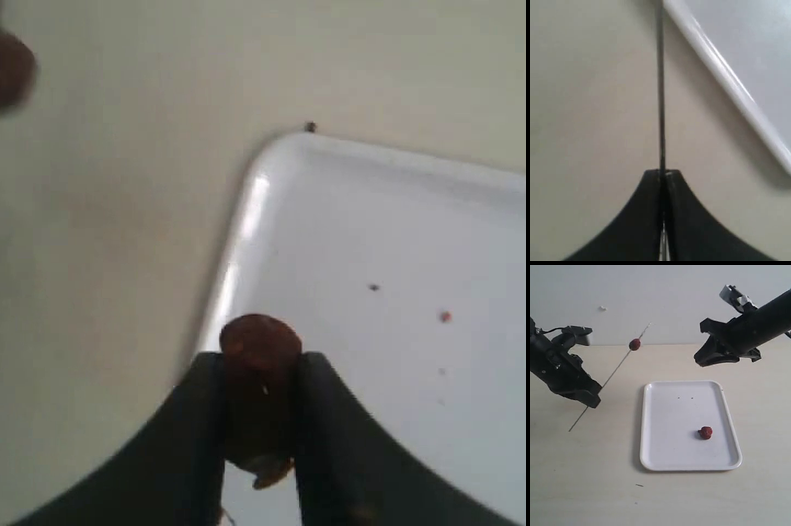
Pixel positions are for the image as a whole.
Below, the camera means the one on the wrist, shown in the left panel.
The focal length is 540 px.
<question>distance camera the tray located at <272, 177>
Answer in a sentence.</question>
<answer>The distance from the camera to the tray located at <272, 177> is 0.285m.</answer>
<question>distance camera the spot at pixel <122, 302>
Answer in a sentence.</question>
<answer>Seen from the camera, the spot at pixel <122, 302> lies at a depth of 0.355m.</answer>
<question>What is the direct line distance between the spot at pixel <245, 491> and the tray located at <272, 177>? Answer in a sentence.</question>
<answer>As the crow flies, the spot at pixel <245, 491> to the tray located at <272, 177> is 0.161m.</answer>
<question>I'd like the distance from the camera to the spot at pixel <278, 40>. Answer in a sentence.</question>
<answer>The scene depth at the spot at pixel <278, 40> is 0.298m.</answer>
<question>how far between the spot at pixel <278, 40> and the spot at pixel <405, 88>
Answer in a sentence.</question>
<answer>distance from the spot at pixel <278, 40> to the spot at pixel <405, 88> is roughly 0.086m</answer>
<question>How much distance separates the camera from the spot at pixel <245, 491>? Answer in a sentence.</question>
<answer>The scene depth at the spot at pixel <245, 491> is 0.279m.</answer>
<question>Give me the range from the camera to the spot at pixel <93, 492>. Answer in a sentence.</question>
<answer>The camera is separated from the spot at pixel <93, 492> by 0.068m.</answer>
<question>Does the spot at pixel <276, 247> lie beyond 0.6m of the camera?</question>
<answer>no</answer>
